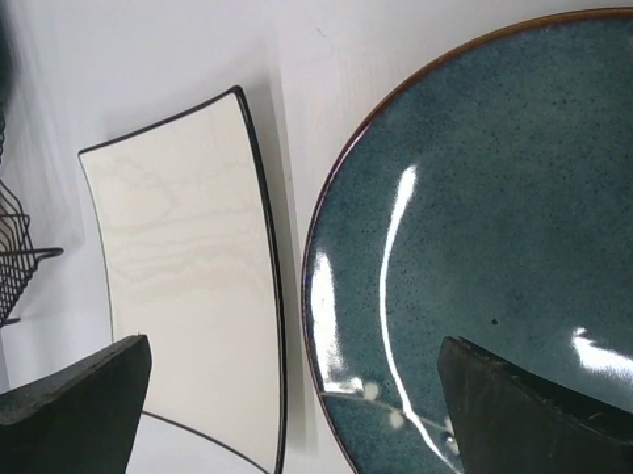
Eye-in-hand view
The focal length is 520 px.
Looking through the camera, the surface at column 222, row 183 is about 31 centimeters away.
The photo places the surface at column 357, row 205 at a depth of 23 centimeters.
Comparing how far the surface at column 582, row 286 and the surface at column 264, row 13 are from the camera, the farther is the surface at column 264, row 13.
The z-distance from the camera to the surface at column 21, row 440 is 8 centimeters.
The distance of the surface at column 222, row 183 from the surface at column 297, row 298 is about 8 centimeters.
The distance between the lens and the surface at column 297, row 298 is 28 centimeters.
